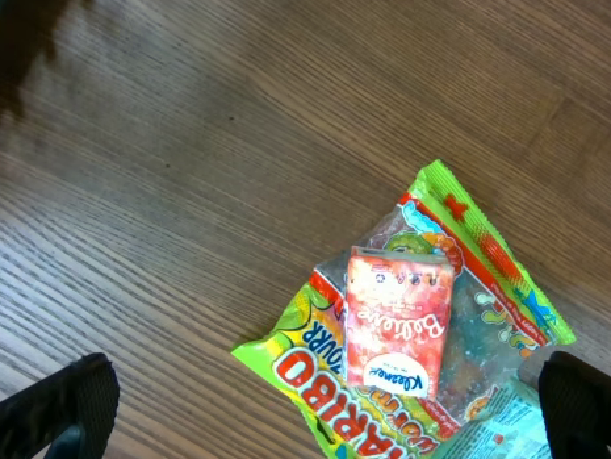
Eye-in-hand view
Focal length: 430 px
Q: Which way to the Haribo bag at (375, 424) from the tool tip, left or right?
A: The answer is right.
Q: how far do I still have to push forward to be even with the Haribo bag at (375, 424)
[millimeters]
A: Something like 105 millimeters.
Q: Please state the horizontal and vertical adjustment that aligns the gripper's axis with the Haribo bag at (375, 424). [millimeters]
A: Move 27 millimeters right and 145 millimeters down.
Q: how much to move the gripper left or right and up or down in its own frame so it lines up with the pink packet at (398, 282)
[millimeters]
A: Move 34 millimeters right and 46 millimeters down.
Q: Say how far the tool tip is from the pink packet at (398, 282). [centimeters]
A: Distance is 12.1 centimeters.
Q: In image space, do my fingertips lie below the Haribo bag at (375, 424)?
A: No.
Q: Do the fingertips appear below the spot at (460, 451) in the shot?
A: No.
